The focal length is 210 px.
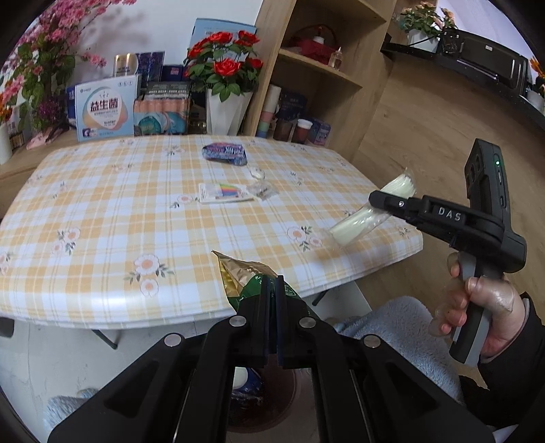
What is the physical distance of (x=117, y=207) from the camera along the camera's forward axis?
319 mm

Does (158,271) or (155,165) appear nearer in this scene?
(158,271)

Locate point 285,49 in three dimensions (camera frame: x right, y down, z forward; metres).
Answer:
(0.050, -0.621, 0.542)

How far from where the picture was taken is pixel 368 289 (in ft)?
3.03

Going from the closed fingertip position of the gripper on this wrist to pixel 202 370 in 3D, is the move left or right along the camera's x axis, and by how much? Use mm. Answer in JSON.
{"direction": "left", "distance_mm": 21}

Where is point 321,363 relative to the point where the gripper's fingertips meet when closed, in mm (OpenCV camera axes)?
(17, 9, -75)

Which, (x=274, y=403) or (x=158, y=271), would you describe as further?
(x=274, y=403)

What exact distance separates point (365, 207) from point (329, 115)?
35.03 inches

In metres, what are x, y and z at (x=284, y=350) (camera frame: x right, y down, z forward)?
(0.005, 0.045, 0.067)

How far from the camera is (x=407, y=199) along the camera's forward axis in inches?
6.77

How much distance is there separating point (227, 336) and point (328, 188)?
56.2 centimetres

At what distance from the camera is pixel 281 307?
0.297ft

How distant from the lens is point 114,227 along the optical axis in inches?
11.30

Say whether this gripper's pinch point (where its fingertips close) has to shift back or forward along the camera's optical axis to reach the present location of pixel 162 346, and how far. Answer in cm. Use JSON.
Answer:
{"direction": "back", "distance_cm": 7.0}

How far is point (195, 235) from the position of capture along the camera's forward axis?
329 millimetres

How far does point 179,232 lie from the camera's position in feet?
1.06

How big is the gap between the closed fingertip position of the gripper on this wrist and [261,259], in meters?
0.20

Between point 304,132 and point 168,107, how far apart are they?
56.1cm

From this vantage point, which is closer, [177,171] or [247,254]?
[247,254]

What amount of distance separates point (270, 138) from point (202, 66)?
17.44 inches

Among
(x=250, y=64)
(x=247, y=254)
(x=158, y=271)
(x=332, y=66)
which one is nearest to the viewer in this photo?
(x=158, y=271)

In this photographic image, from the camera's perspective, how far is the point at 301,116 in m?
1.01

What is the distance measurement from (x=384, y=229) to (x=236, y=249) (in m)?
0.40

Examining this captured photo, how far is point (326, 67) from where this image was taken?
23.45 inches

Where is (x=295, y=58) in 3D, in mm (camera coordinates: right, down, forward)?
(84, -576, 545)

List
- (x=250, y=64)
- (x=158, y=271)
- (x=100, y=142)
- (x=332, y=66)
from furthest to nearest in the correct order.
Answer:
1. (x=332, y=66)
2. (x=250, y=64)
3. (x=100, y=142)
4. (x=158, y=271)

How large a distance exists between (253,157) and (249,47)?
39.6cm
